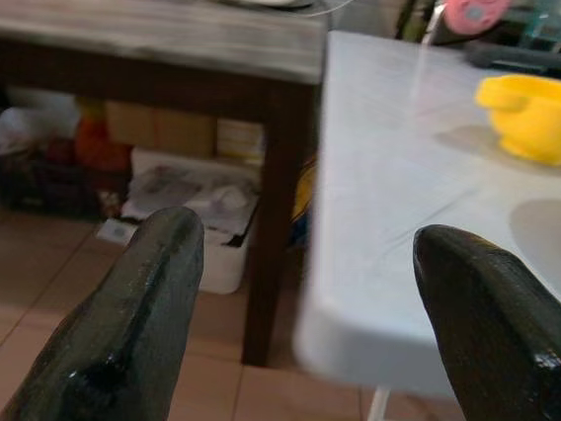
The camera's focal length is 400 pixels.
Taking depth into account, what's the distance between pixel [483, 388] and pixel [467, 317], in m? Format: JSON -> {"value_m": 0.013}
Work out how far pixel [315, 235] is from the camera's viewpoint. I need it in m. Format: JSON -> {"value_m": 0.234}
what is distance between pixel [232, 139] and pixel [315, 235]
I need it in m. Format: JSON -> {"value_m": 0.928}
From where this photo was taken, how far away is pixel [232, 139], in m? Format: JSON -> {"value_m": 1.124}
